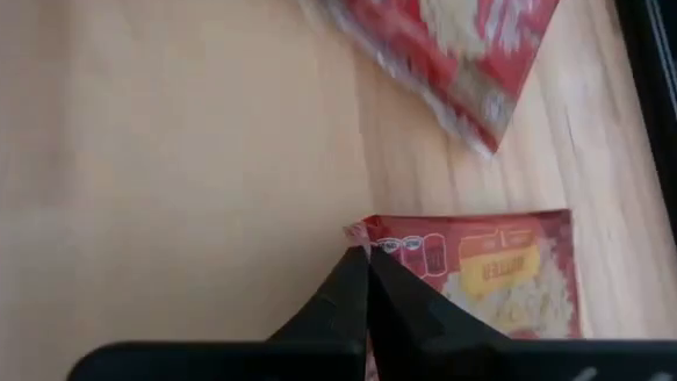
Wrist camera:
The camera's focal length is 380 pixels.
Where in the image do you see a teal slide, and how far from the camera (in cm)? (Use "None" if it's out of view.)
None
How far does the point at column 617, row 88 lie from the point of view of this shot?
29.9 centimeters.
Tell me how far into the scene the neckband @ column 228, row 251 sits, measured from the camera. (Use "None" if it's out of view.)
None
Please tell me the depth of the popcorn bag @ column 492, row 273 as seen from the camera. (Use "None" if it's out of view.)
17.8 centimeters.
